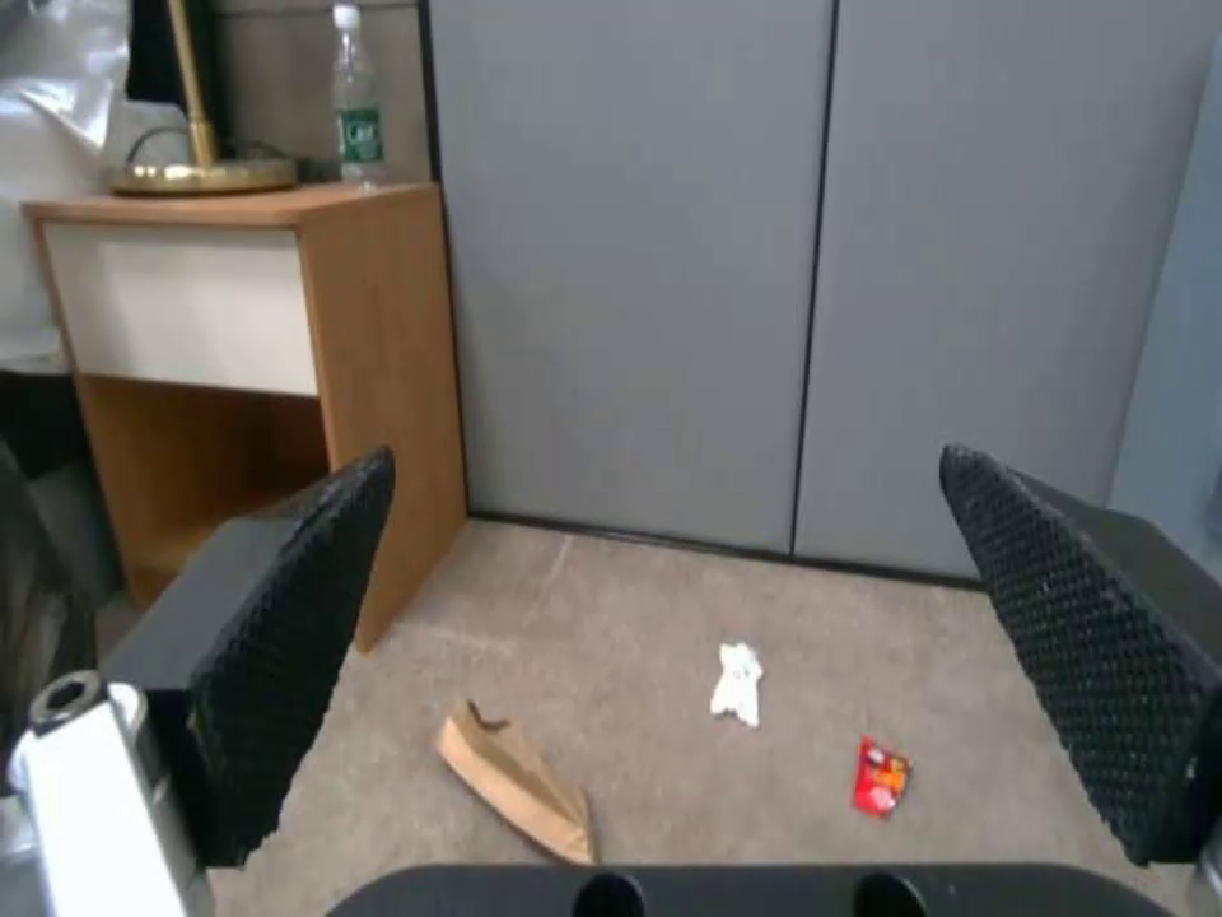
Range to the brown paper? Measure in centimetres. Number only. 61.5
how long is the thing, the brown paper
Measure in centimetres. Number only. 20.5
